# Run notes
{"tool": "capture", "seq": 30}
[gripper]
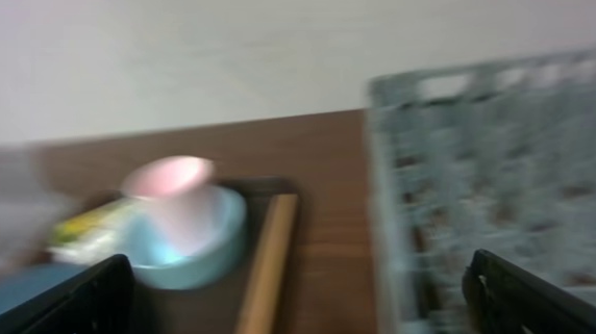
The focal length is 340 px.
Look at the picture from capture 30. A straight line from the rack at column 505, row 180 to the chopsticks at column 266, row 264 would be 26.4 cm long.
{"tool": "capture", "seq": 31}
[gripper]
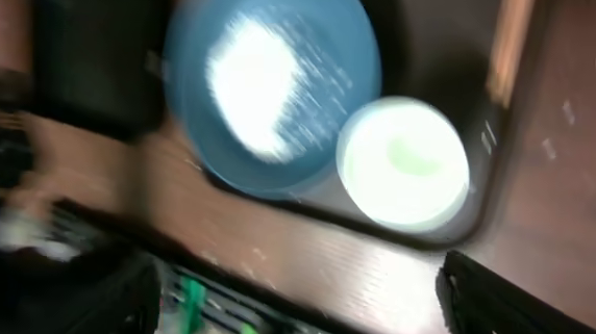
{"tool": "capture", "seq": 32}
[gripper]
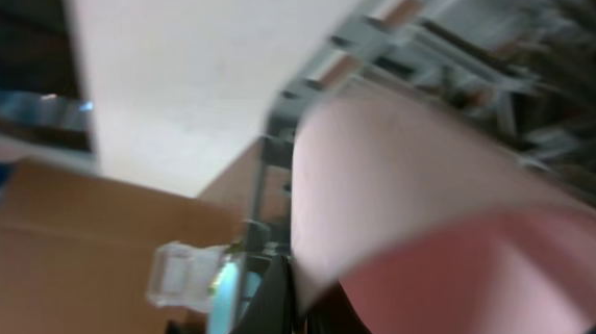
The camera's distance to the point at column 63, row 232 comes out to 114.2 cm.
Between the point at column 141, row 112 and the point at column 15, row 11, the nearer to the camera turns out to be the point at column 141, row 112.
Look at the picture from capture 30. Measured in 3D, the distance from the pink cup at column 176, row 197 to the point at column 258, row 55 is 35.5 cm.
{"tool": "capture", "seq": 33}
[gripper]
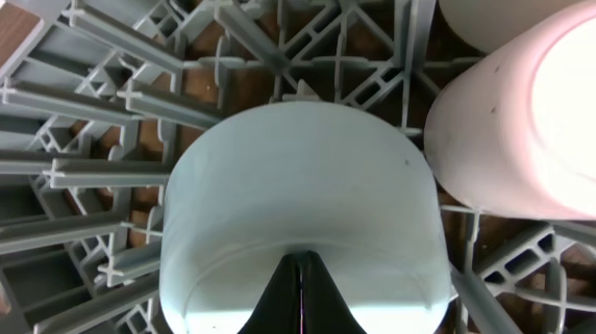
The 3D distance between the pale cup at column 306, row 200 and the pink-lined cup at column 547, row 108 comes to 6.6 cm.
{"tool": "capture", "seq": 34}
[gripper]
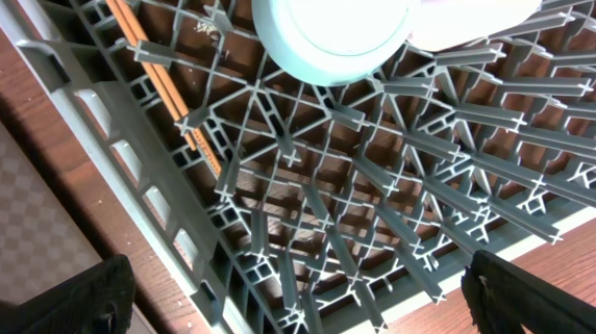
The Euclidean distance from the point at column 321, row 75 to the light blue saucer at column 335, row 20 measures 3.9 cm.
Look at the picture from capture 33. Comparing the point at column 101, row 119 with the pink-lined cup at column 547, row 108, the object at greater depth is the point at column 101, row 119.
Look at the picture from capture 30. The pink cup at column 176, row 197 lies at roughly 29.7 cm from the camera.
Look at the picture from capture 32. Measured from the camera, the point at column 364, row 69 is 29.5 cm away.
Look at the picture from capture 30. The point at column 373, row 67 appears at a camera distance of 55.6 cm.
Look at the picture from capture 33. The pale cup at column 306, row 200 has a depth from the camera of 9.7 cm.
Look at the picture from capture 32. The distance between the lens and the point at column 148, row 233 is 126.4 cm.
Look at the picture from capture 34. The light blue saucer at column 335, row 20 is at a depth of 20.8 cm.
